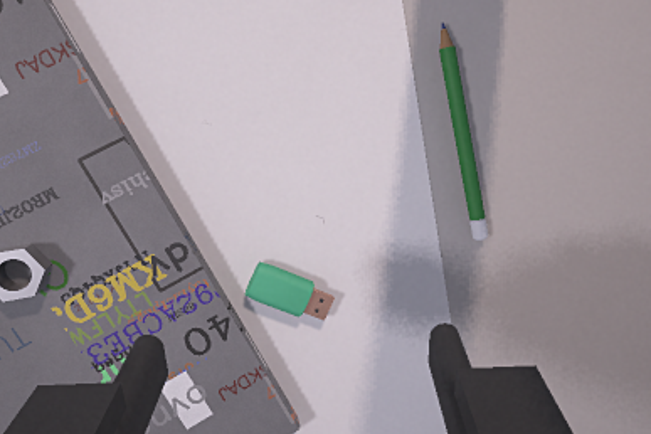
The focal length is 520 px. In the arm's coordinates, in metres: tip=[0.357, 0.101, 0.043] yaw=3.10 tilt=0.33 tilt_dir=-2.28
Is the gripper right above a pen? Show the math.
Pen: at (463, 135)
Spot straight below the gripper: (264, 257)
Error right in the picture ≈ 0.098 m
Error up in the picture ≈ 0.055 m
Picture right, in the arm's axes = (cos(yaw), sin(yaw)) = (cos(3.10), sin(3.10)) = (-0.999, 0.042)
Picture up, in the arm's axes = (-sin(yaw), cos(yaw)) = (-0.042, -0.999)
Move = error right × picture right + error up × picture up = 0.098 × (-0.999, 0.042) + 0.055 × (-0.042, -0.999) = (-0.100, -0.051) m
Goal = tip + move = (0.357, 0.101) + (-0.100, -0.051) = (0.257, 0.050) m
Distance to move = √((-0.100)² + (-0.051)²) = 0.112 m
Lined up (within 0.02 m)? 0.112 ≥ 0.02, so no
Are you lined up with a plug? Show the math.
Plug: at (288, 291)
Spot straight below the gripper: (264, 257)
Error right in the picture ≈ 0.009 m
Error up in the picture ≈ -0.015 m
Picture right, in the arm's axes = (cos(yaw), sin(yaw)) = (cos(3.10), sin(3.10)) = (-0.999, 0.042)
Picture up, in the arm's axes = (-sin(yaw), cos(yaw)) = (-0.042, -0.999)
Move = error right × picture right + error up × picture up = 0.009 × (-0.999, 0.042) + (-0.015) × (-0.042, -0.999) = (-0.008, 0.015) m
Goal = tip + move = (0.357, 0.101) + (-0.008, 0.015) = (0.349, 0.116) m
Distance to move = √((-0.008)² + 0.015²) = 0.017 m
Lined up (within 0.02 m)? 0.017 < 0.02, so yes
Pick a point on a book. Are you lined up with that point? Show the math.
Book: at (63, 185)
Spot straight below the gripper: (264, 257)
Error right in the picture ≈ -0.081 m
Error up in the picture ≈ 0.039 m
Picture right, in the arm's axes = (cos(yaw), sin(yaw)) = (cos(3.10), sin(3.10)) = (-0.999, 0.042)
Picture up, in the arm's axes = (-sin(yaw), cos(yaw)) = (-0.042, -0.999)
Move = error right × picture right + error up × picture up = -0.081 × (-0.999, 0.042) + 0.039 × (-0.042, -0.999) = (0.079, -0.042) m
Goal = tip + move = (0.357, 0.101) + (0.079, -0.042) = (0.436, 0.059) m
Distance to move = √(0.079² + (-0.042)²) = 0.089 m
Lined up (within 0.02 m)? 0.089 ≥ 0.02, so no
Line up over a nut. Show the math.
Nut: at (12, 288)
Spot straight below the gripper: (264, 257)
Error right in the picture ≈ -0.100 m
Error up in the picture ≈ 0.000 m
Picture right, in the arm's axes = (cos(yaw), sin(yaw)) = (cos(3.10), sin(3.10)) = (-0.999, 0.042)
Picture up, in the arm's axes = (-sin(yaw), cos(yaw)) = (-0.042, -0.999)
Move = error right × picture right + error up × picture up = -0.100 × (-0.999, 0.042) + 0.000 × (-0.042, -0.999) = (0.100, -0.004) m
Goal = tip + move = (0.357, 0.101) + (0.100, -0.004) = (0.457, 0.097) m
Distance to move = √(0.100² + (-0.004)²) = 0.100 m
Lined up to begin with (within 0.02 m)? 0.100 ≥ 0.02, so no
